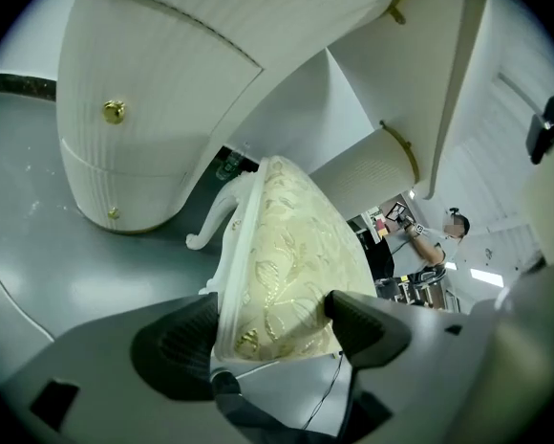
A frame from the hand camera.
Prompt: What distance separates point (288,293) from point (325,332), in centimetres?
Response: approximately 3.8 centimetres

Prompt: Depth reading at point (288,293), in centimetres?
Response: approximately 7.7 centimetres

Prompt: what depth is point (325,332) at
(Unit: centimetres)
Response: approximately 7.6 centimetres

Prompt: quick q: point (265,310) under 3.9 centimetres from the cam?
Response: no

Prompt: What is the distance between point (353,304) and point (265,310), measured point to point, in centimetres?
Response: approximately 4.4 centimetres

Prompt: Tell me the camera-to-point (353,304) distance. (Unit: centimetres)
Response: approximately 5.9 centimetres

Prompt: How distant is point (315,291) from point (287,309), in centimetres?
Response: approximately 2.4 centimetres

